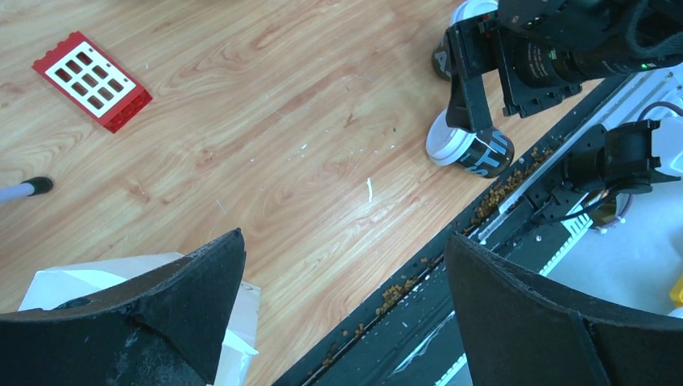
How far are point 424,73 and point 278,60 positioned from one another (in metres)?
0.217

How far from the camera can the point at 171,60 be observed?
44.1 cm

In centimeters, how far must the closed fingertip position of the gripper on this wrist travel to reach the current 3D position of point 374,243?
33.2

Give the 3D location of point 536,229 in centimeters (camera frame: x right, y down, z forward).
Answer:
(28.9, 5.1, 53.3)

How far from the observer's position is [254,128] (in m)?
0.456

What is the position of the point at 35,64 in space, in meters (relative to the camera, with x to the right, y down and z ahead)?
(-0.341, -0.144, 0.377)

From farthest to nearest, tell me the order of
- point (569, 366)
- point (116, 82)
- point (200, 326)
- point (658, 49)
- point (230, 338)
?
1. point (116, 82)
2. point (658, 49)
3. point (230, 338)
4. point (200, 326)
5. point (569, 366)

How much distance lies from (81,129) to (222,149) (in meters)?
0.161

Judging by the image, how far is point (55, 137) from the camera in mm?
402

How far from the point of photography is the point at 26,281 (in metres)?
0.381

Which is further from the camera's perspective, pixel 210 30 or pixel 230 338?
pixel 210 30

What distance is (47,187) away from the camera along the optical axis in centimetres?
38.6

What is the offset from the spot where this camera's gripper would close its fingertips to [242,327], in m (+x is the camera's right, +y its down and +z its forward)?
(-0.065, 0.066, 0.072)

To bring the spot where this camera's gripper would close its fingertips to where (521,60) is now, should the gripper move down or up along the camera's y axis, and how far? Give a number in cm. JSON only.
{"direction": "up", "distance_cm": 13.5}

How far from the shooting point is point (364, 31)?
508 millimetres

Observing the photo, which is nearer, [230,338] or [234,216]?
[230,338]

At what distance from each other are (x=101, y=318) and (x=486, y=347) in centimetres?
10.0

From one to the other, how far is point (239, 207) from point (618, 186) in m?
0.505

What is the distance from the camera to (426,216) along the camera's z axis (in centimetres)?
49.8

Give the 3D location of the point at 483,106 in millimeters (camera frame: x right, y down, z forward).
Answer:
(130, -86, 332)

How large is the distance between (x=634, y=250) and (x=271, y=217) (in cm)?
59.5

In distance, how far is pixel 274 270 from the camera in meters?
0.442

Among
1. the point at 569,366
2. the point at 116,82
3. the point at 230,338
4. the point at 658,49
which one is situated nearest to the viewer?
the point at 569,366

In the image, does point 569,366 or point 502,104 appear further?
point 502,104

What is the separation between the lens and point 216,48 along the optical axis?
45.6cm

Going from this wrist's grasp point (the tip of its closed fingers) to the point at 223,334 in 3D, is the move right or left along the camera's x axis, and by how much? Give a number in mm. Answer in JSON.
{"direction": "left", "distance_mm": 43}

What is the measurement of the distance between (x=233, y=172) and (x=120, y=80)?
0.528 feet
